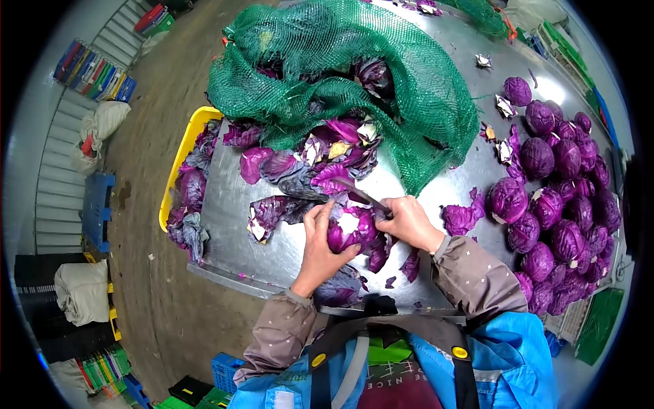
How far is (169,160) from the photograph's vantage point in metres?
1.398

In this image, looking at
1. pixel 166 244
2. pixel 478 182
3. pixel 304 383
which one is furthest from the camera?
pixel 166 244

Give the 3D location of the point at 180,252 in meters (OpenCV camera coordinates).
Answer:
(-1.059, 0.327, 1.293)

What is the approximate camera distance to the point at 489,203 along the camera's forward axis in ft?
1.191

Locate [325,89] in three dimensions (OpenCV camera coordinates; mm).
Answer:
(10, -242, 374)

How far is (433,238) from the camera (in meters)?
0.279

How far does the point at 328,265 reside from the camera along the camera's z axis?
1.076ft

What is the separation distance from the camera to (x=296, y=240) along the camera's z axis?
17.76 inches

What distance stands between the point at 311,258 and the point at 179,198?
0.598m

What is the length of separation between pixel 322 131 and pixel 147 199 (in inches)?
72.35

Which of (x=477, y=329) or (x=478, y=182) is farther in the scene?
(x=478, y=182)

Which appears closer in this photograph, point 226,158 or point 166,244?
point 226,158

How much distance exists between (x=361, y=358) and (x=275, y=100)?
414 millimetres

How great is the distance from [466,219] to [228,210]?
55.7 cm

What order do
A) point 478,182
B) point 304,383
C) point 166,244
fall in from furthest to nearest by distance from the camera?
point 166,244 > point 478,182 > point 304,383

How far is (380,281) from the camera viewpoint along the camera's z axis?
0.416m

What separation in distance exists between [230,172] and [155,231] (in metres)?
1.524

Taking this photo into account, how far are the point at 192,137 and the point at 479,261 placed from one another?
1.044 m

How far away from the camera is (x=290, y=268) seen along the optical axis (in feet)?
1.471

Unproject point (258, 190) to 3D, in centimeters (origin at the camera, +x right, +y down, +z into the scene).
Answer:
(-14.3, -4.4, 46.5)

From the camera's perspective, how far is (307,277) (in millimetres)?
329

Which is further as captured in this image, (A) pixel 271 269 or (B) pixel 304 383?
(A) pixel 271 269

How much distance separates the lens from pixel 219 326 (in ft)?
4.198
